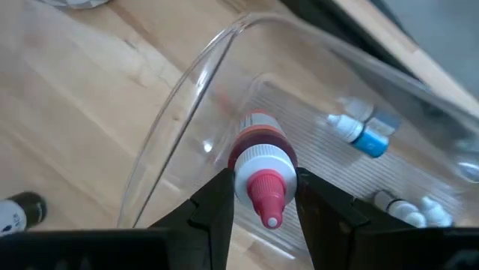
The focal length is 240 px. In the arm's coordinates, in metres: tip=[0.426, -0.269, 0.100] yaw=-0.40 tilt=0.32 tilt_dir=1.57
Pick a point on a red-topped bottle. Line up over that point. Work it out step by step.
Red-topped bottle: at (260, 169)
Where the gripper would land: (264, 177)
Gap right in the picture ≈ -0.001 m
Gap up in the picture ≈ 0.006 m
Picture right, in the arm's axes = (cos(yaw), sin(yaw)) = (cos(-0.40), sin(-0.40)) = (0.921, -0.389)
Picture up, in the arm's axes = (-sin(yaw), cos(yaw)) = (0.389, 0.921)
Move = gap right × picture right + gap up × picture up = -0.001 × (0.921, -0.389) + 0.006 × (0.389, 0.921) = (0.001, 0.006) m
New position = tip + move = (0.426, -0.269) + (0.001, 0.006) = (0.427, -0.263) m
Distance to move = √(0.001² + 0.006²) = 0.006 m
Already lined up (within 0.02 m)? 0.006 < 0.02, so yes
